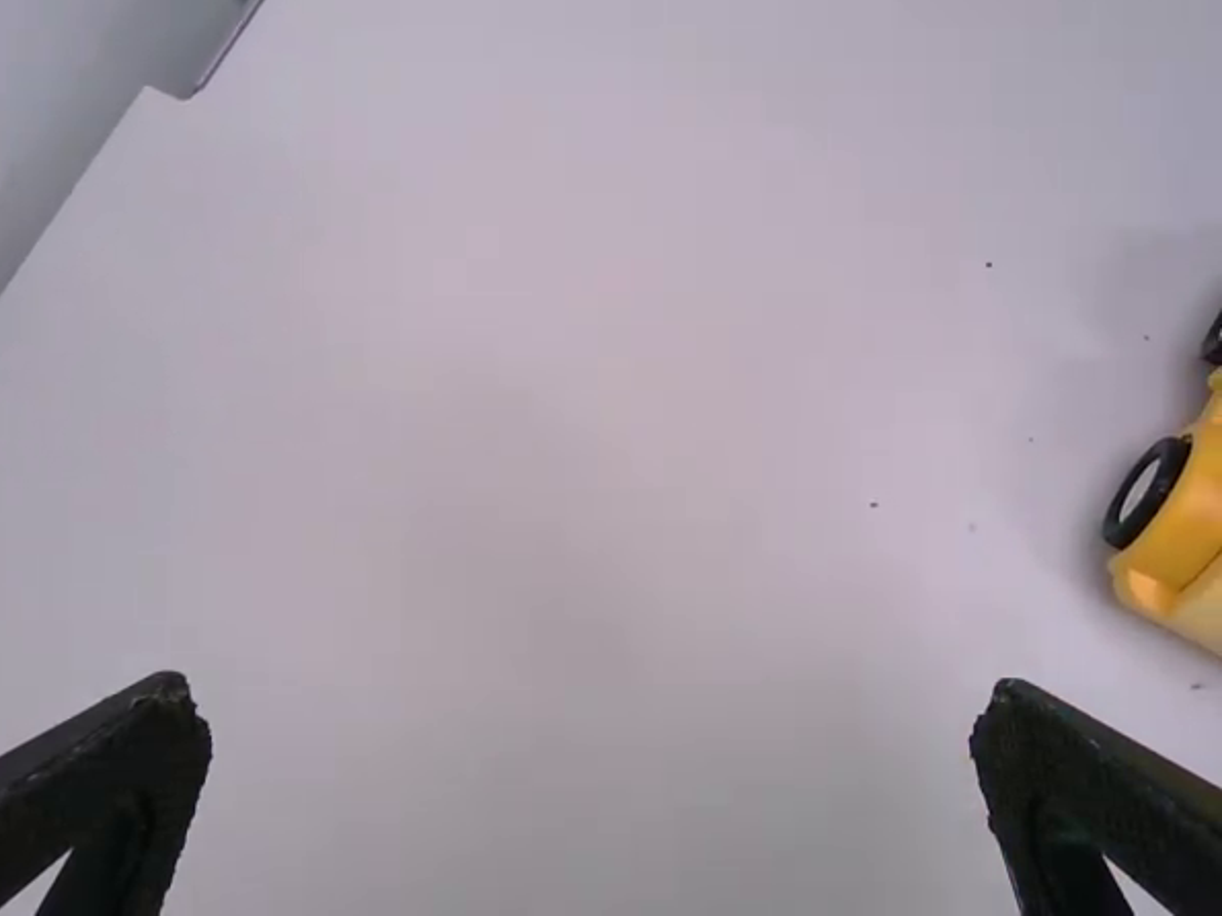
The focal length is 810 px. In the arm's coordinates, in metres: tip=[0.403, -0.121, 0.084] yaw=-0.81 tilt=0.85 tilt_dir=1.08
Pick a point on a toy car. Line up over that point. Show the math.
Toy car: at (1165, 514)
Spot straight below the gripper: (742, 718)
Gap right in the image ≈ 0.090 m
Gap up in the image ≈ 0.038 m
Image right, in the arm's axes = (cos(yaw), sin(yaw)) = (cos(-0.81), sin(-0.81)) = (0.689, -0.724)
Image up, in the arm's axes = (-sin(yaw), cos(yaw)) = (0.724, 0.689)
Move = gap right × image right + gap up × image up = 0.090 × (0.689, -0.724) + 0.038 × (0.724, 0.689) = (0.090, -0.039) m
New position = tip + move = (0.403, -0.121) + (0.090, -0.039) = (0.493, -0.160) m
Length of the move = √(0.090² + (-0.039)²) = 0.098 m
Lined up already (within 0.02 m)? 0.098 ≥ 0.02, so no
